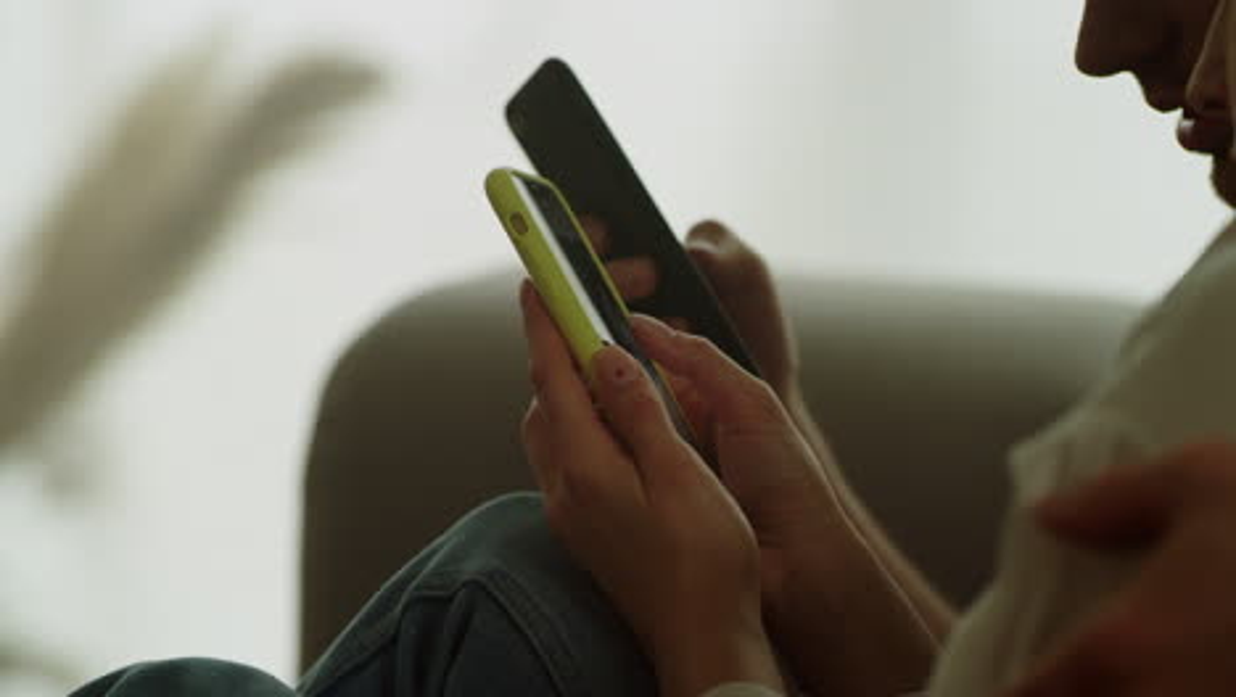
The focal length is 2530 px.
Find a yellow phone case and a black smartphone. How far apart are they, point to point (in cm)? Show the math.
Yellow phone case: at (566, 281), depth ≈ 91.9 cm
Black smartphone: at (614, 196), depth ≈ 99.3 cm
Offset in the image plane ≈ 3.9 cm
Depth offset = 99.3 - 91.9 = 7.4 cm
Distance = √(offset in the image plane² + depth offset²) = √(3.9² + 7.4²) = 8.4 cm
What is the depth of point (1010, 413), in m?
1.140
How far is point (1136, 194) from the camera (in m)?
1.345
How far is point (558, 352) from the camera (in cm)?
91.4
